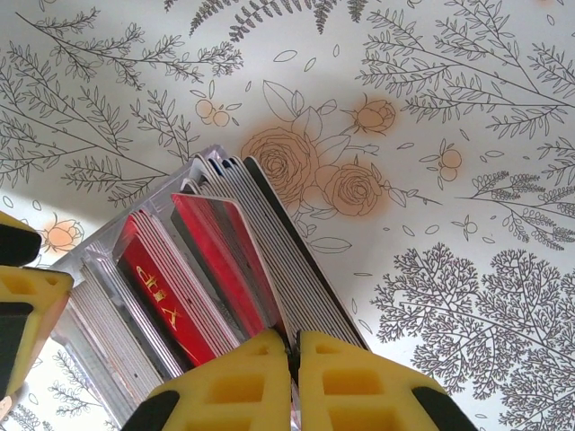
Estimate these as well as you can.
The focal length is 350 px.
| pixel (48, 27) distance from viewpoint | 18.3 cm |
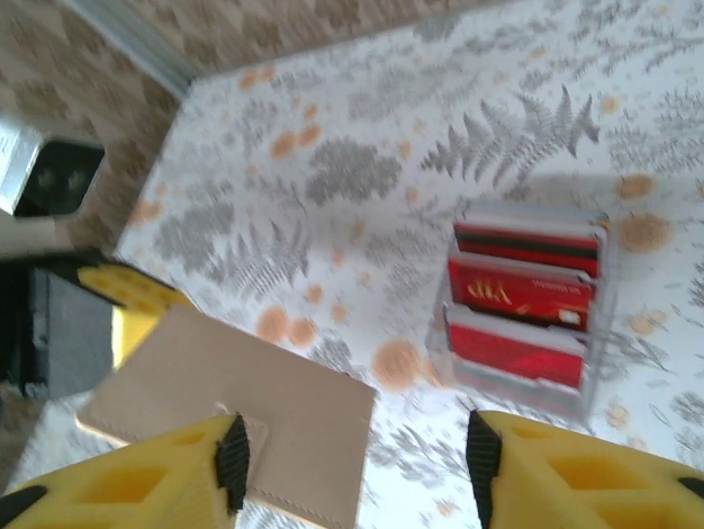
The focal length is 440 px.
| pixel (227, 33) distance from viewpoint | 67.8 cm |
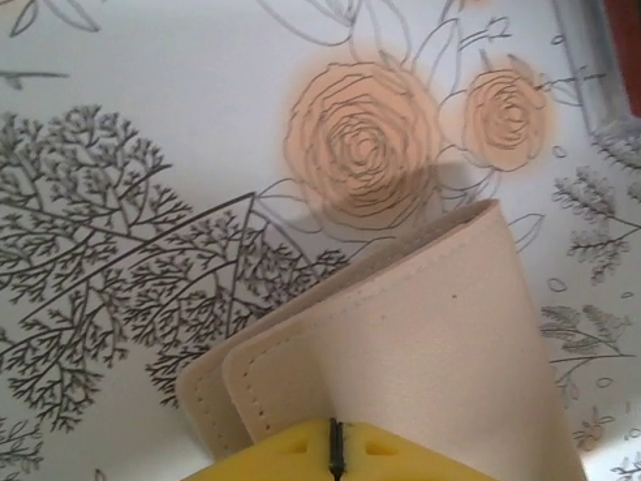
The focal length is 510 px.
| pixel (425, 17) distance from viewpoint | 12.2 cm |
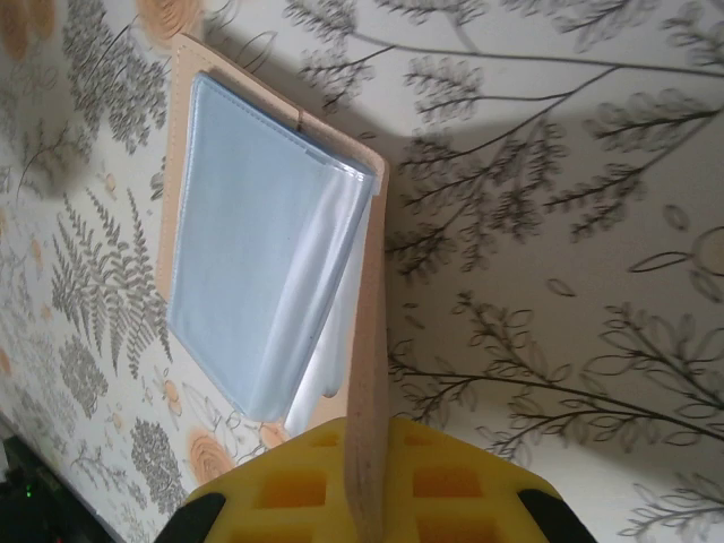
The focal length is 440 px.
| pixel (629, 489) distance from viewpoint | 9.1 cm |
